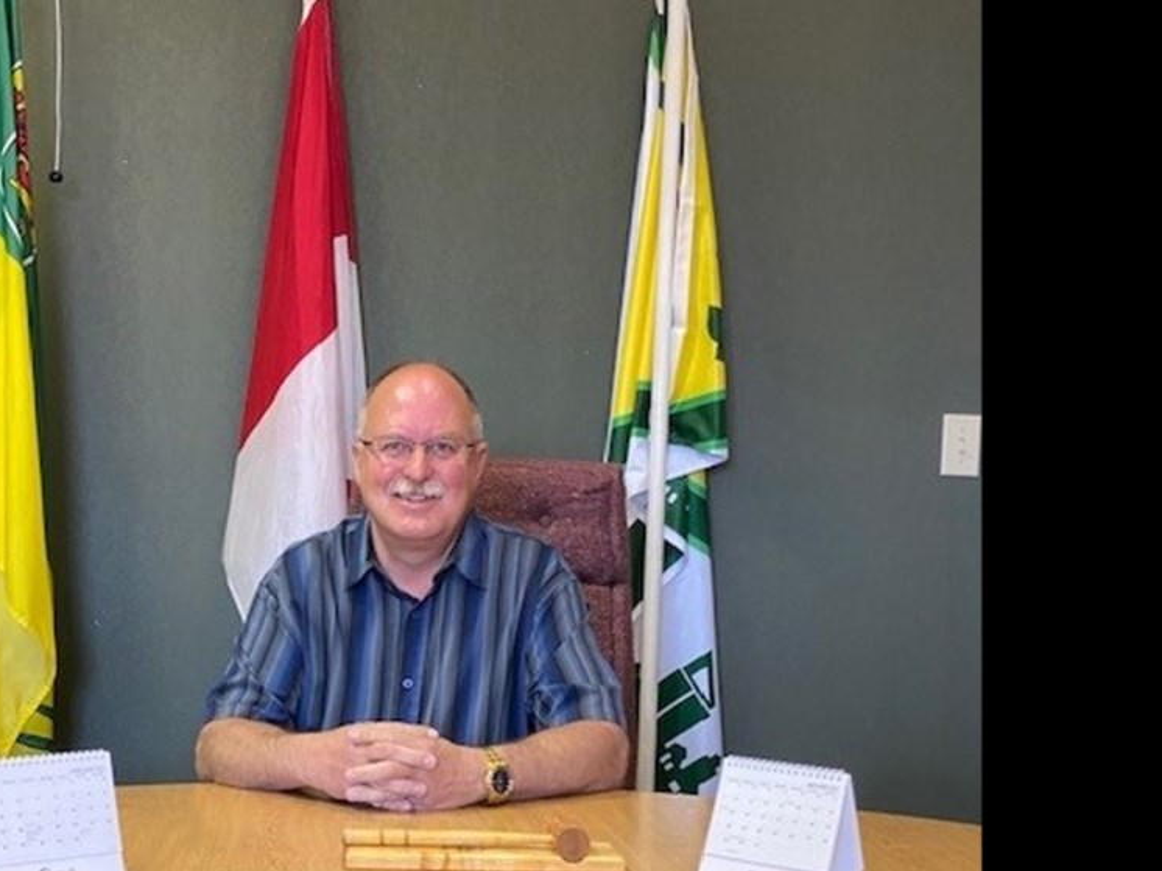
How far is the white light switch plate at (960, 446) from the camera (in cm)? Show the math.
Endpoints: (962, 413), (959, 477)
Physical span ≈ 12.1 cm
Span in the image = sqrt((962 - 959)^2 + (477 - 413)^2) = 64 px
Focal length ≈ 1500 px
Depth = focal length * physical span / span in the image = 1500 * 12.1 / 64 = 283.6 cm
